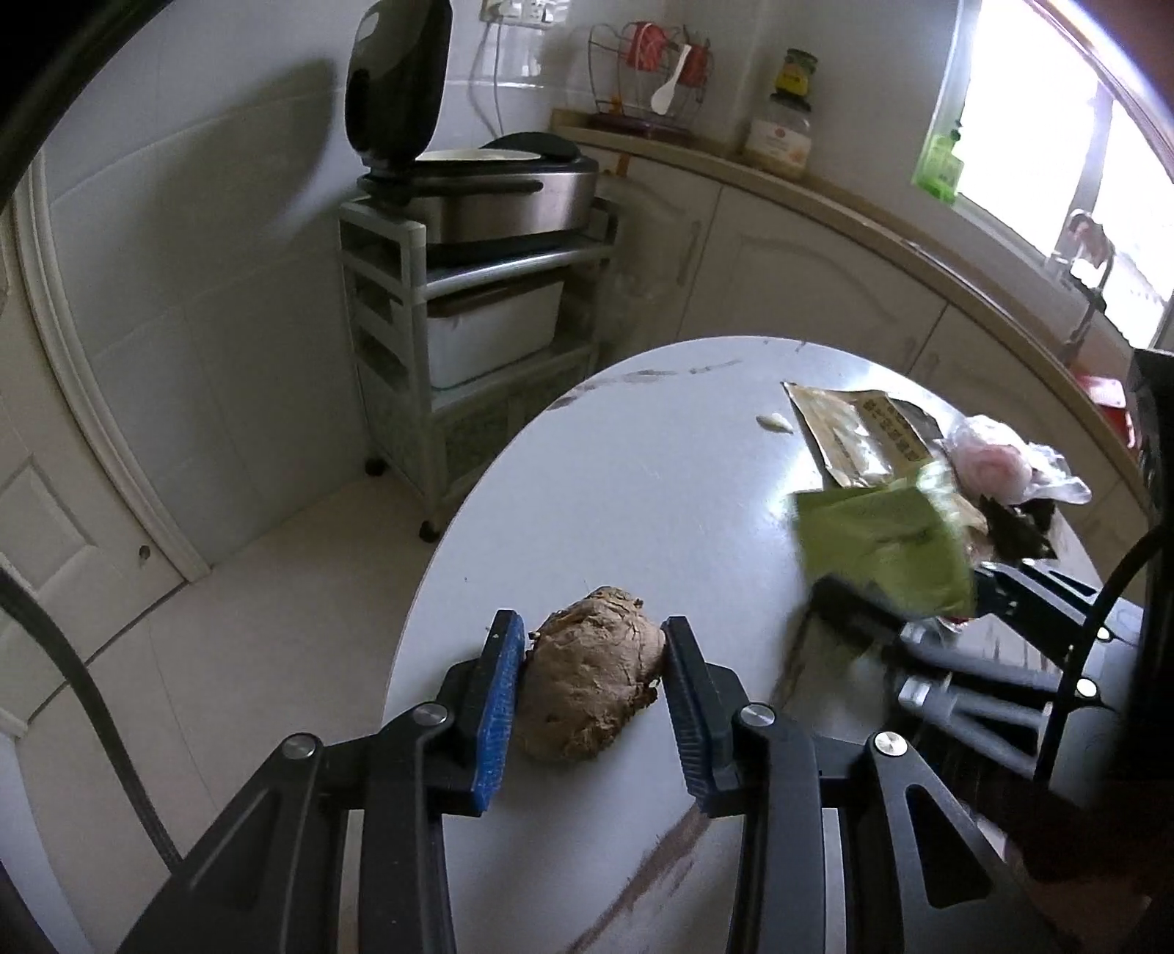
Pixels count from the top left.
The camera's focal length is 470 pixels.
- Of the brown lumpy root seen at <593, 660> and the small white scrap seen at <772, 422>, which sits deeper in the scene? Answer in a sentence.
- Of the brown lumpy root seen at <593, 660> and the small white scrap seen at <772, 422>, the more distant from the viewpoint is the small white scrap.
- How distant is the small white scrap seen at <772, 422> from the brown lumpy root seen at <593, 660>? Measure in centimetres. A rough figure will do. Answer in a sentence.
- From the brown lumpy root seen at <593, 660> to the small white scrap seen at <772, 422> it is 19 centimetres.
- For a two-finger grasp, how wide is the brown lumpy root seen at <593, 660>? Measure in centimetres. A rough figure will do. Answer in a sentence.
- Side to side, the width of the brown lumpy root seen at <593, 660> is about 3 centimetres.
